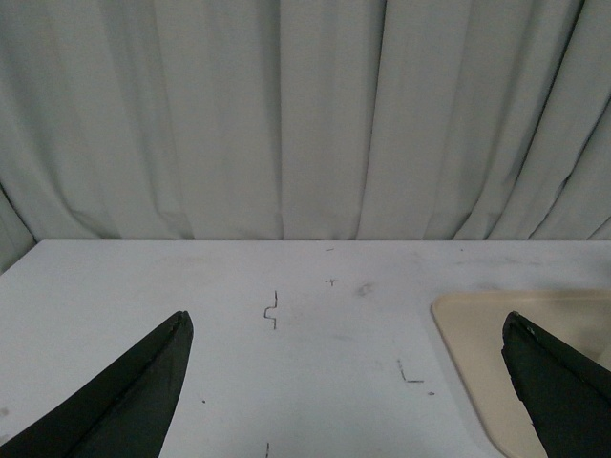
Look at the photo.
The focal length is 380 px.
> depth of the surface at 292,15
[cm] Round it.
Approx. 42 cm.
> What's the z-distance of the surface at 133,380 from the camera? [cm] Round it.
Approx. 7 cm.
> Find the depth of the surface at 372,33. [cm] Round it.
Approx. 44 cm.
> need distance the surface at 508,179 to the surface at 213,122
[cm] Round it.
Approx. 43 cm.
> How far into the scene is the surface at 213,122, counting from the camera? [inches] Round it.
Approx. 19 in.
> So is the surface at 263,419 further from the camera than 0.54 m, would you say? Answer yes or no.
No.
